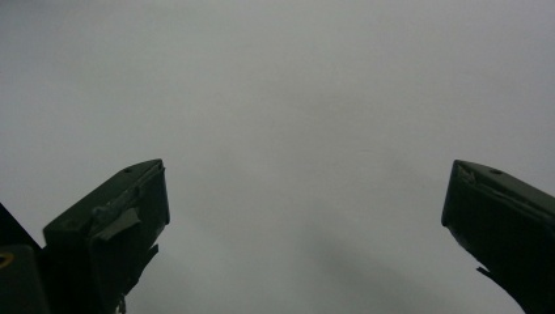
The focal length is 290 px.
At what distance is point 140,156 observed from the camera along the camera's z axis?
0.188 m

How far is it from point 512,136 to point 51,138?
30.5cm

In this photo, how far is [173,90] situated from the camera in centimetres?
21.4

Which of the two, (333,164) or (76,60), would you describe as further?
(76,60)

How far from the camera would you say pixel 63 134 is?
0.202m

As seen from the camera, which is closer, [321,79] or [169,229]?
[169,229]

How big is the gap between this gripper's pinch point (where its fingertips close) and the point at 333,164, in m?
0.067

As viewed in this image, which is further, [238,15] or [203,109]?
[238,15]

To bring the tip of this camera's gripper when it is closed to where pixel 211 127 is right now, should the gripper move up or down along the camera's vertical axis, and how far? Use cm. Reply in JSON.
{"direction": "up", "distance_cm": 2.6}

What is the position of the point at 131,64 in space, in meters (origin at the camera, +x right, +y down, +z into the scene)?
(-0.119, -0.075, 0.231)

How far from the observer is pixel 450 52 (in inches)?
8.26

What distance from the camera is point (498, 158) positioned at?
166 mm

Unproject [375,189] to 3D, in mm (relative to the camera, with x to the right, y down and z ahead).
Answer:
(57, 19, 164)

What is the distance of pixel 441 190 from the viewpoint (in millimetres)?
160

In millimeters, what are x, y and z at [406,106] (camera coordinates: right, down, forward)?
(87, -33, 190)

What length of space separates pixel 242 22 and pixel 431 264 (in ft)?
0.744

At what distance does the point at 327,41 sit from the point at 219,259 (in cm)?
18.0

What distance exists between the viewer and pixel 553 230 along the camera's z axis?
0.059 meters

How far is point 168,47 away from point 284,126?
0.129m

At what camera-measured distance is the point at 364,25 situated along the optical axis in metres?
0.232

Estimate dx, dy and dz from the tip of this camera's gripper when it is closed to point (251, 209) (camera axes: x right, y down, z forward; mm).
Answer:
(-23, 24, 52)

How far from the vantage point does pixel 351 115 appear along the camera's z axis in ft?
0.623

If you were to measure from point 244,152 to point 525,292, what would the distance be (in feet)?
0.477

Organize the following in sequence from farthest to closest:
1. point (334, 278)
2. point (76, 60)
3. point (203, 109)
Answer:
1. point (76, 60)
2. point (203, 109)
3. point (334, 278)

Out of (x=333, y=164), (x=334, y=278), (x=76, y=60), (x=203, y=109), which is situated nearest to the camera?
(x=334, y=278)

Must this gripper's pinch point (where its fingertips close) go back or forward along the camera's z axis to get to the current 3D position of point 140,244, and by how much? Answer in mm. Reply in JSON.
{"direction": "back", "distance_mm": 40}

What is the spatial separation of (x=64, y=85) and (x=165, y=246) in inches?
6.51
